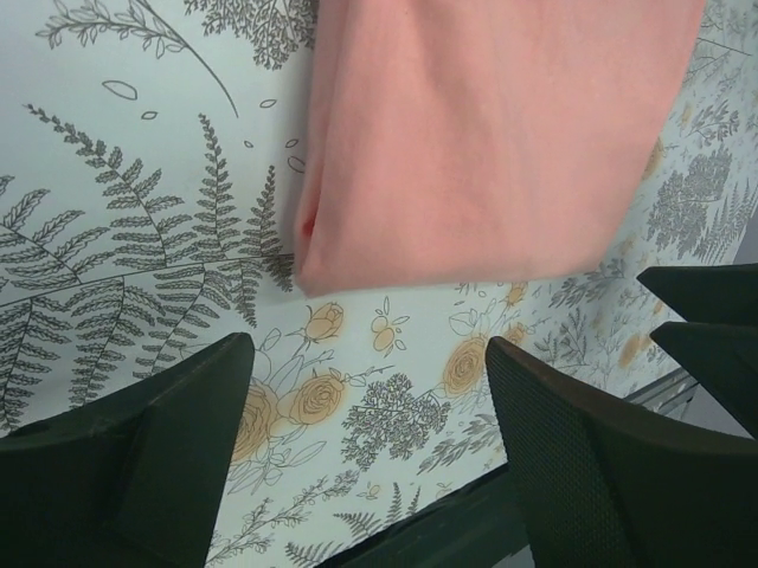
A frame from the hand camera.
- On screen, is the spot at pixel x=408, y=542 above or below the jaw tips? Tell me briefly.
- The spot at pixel x=408, y=542 appears below the jaw tips in the picture.
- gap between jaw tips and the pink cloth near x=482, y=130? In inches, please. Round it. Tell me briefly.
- roughly 3 in
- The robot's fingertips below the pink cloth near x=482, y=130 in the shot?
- yes
